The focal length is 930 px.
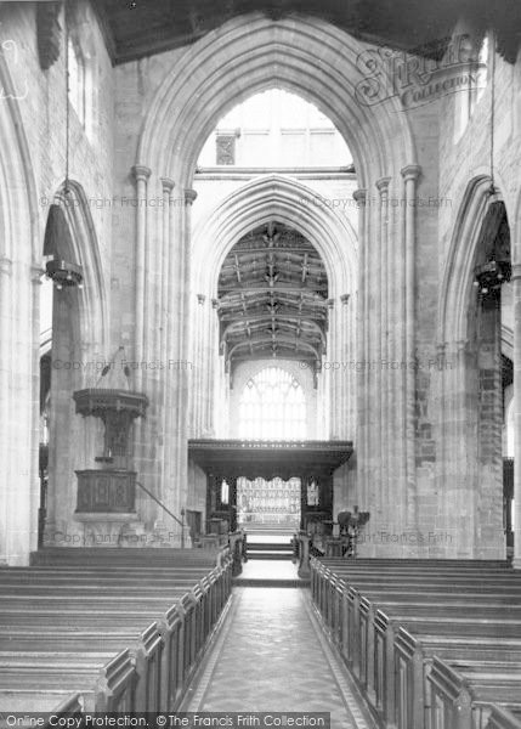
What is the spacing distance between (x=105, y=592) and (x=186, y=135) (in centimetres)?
1371

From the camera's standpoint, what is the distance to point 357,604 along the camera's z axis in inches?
306

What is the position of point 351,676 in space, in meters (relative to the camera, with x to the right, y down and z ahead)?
(0.78, 2.66, 7.93)

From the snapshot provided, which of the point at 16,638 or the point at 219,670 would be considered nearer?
the point at 16,638

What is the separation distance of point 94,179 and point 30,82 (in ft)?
14.1

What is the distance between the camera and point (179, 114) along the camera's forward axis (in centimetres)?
1958

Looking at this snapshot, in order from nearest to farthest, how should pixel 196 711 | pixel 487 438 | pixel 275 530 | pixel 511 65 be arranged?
pixel 196 711
pixel 511 65
pixel 487 438
pixel 275 530

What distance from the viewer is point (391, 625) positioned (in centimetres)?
580

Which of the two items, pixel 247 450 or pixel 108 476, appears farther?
pixel 247 450

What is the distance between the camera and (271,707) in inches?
262

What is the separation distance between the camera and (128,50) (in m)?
18.9

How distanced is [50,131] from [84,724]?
39.7 feet

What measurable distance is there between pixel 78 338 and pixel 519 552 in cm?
919

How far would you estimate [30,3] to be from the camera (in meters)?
12.5

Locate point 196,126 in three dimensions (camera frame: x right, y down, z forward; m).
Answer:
(-1.38, -5.10, 19.95)

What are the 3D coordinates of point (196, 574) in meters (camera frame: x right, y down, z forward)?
(-0.73, 2.38, 10.55)

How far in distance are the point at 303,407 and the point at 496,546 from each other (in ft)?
105

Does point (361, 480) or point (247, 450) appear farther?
point (247, 450)

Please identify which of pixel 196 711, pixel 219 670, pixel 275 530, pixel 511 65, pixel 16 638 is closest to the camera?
pixel 16 638

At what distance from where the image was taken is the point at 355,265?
1109 inches

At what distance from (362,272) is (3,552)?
437 inches

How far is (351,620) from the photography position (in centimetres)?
841

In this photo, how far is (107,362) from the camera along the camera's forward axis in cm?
1789
